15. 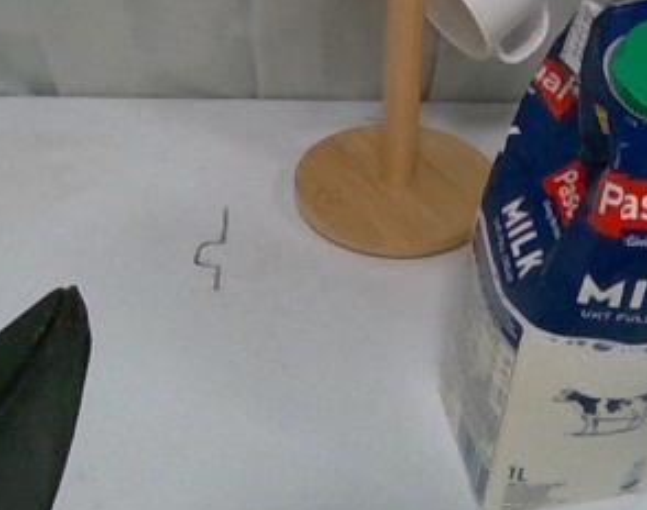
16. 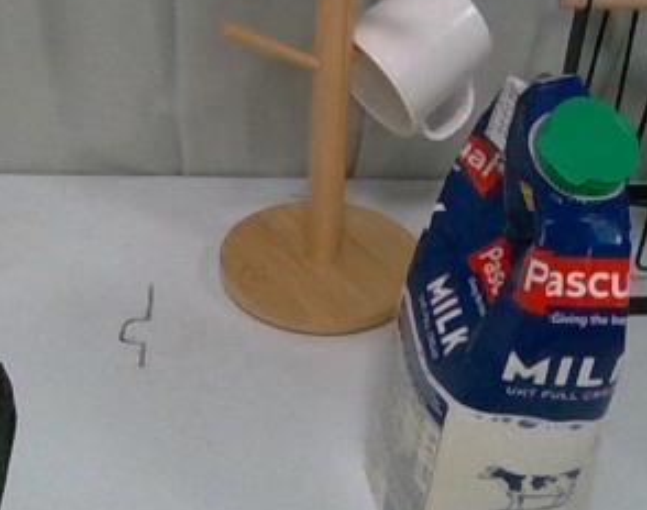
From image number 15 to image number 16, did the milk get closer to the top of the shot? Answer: No
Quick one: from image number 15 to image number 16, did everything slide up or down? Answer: Down
